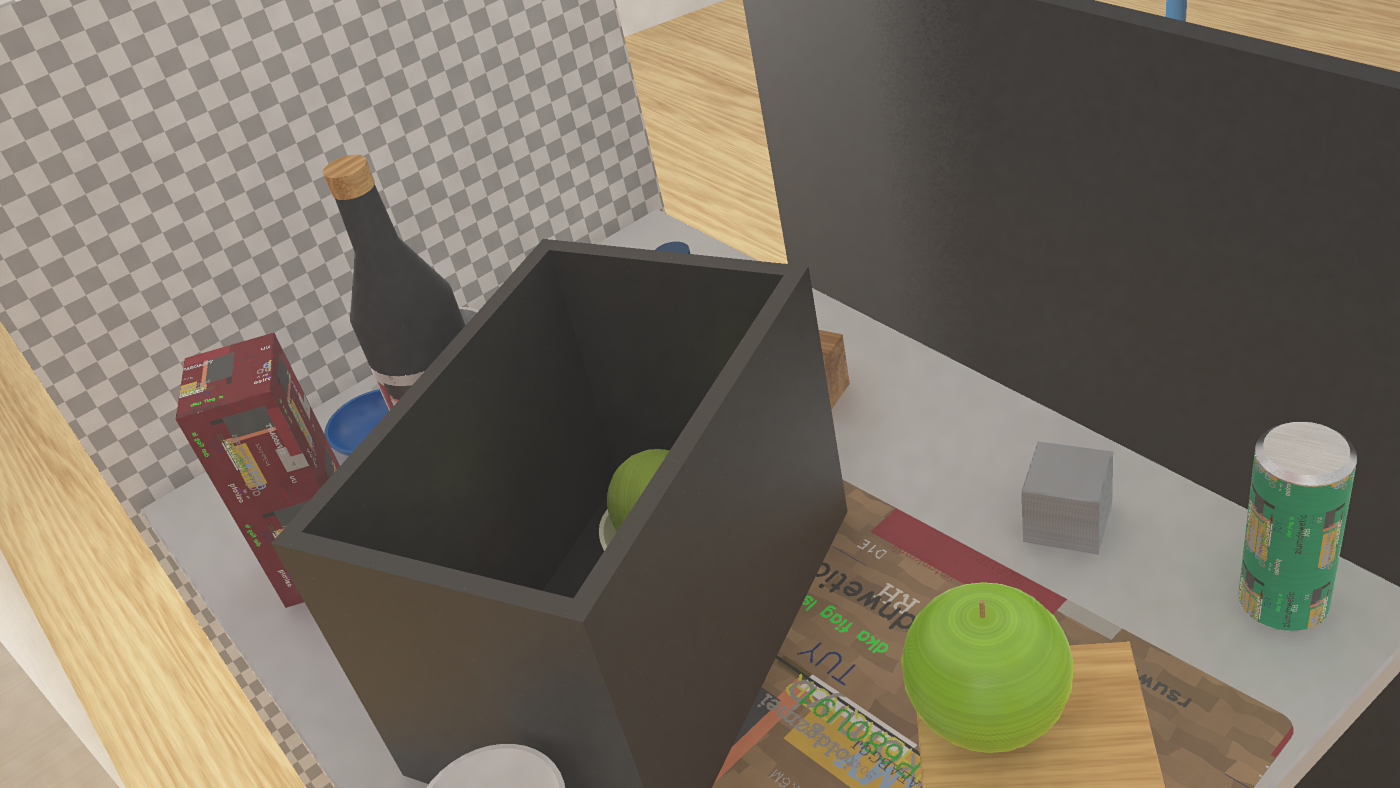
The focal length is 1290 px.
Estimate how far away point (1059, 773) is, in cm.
61.2
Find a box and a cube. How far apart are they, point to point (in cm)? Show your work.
Box: pixel (255, 442), depth: about 88.5 cm
Cube: pixel (1067, 497), depth: about 85.1 cm
Difference across the image: about 55.1 cm
Depth difference = 88.5 - 85.1 = 3.4 cm
Total distance = sqrt(difference across the image^2 + depth difference^2) = sqrt(55.1^2 + 3.4^2) = 55.2 cm
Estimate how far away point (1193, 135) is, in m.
0.96
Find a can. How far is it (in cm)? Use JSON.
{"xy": [1295, 524], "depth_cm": 73.8}
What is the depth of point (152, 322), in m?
1.05
